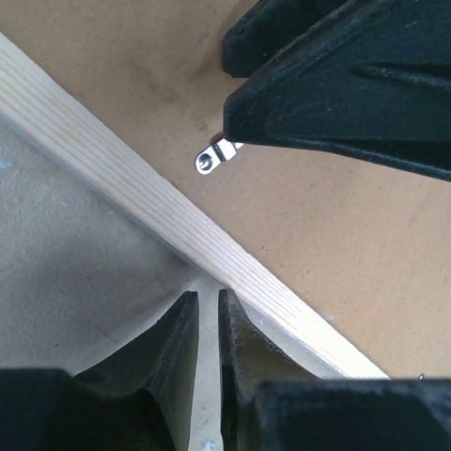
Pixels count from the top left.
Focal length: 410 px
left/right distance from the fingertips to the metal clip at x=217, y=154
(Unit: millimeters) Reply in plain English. It comes to 3 mm to the right.
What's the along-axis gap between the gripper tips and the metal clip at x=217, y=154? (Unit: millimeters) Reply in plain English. The metal clip at x=217, y=154: 32 mm.
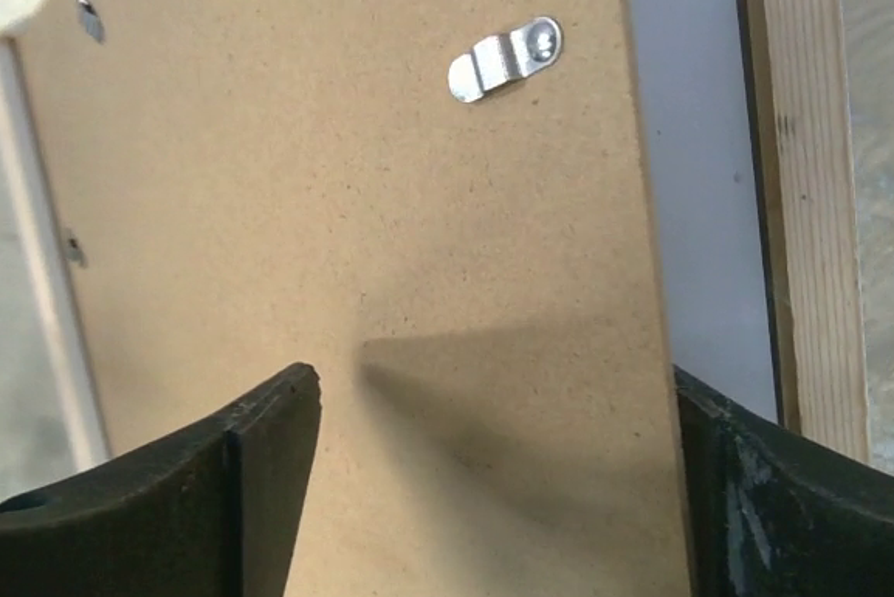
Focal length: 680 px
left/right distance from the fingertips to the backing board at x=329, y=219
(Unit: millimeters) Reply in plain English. It comes to 40 mm to the left.
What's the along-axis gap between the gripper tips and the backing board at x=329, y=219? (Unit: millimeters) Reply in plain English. The backing board at x=329, y=219: 47 mm.
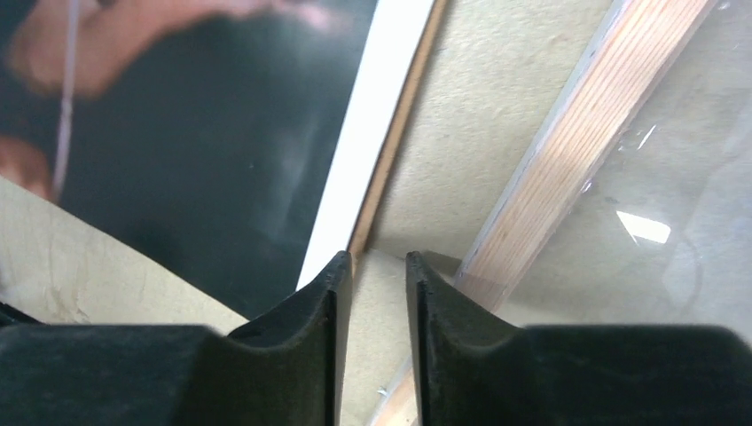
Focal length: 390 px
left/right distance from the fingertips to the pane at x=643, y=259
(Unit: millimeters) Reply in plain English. It comes to 85 mm to the right.
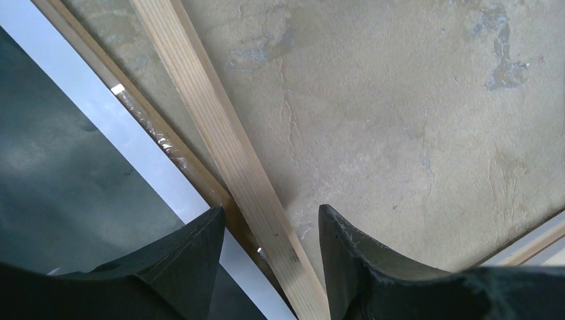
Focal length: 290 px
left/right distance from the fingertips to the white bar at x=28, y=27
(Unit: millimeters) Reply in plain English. It comes to 108 mm to the left.
